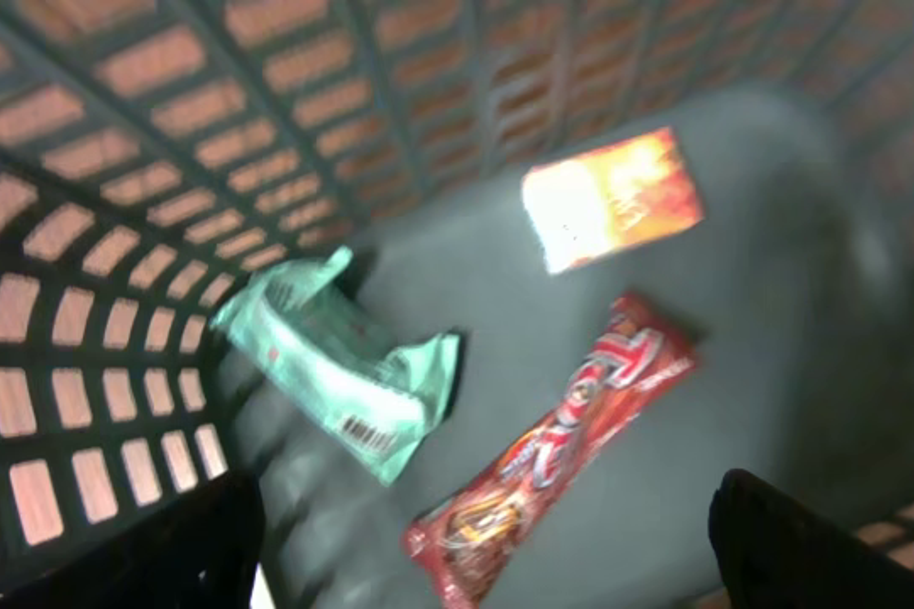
In an unaltered print of this photo, which half, right or left, should you tell a friend to check for the orange box @ [611, 200]? Answer: right
If someone accidentally deleted half the image and the orange box @ [611, 200] survived, which half went, left or right? Answer: left
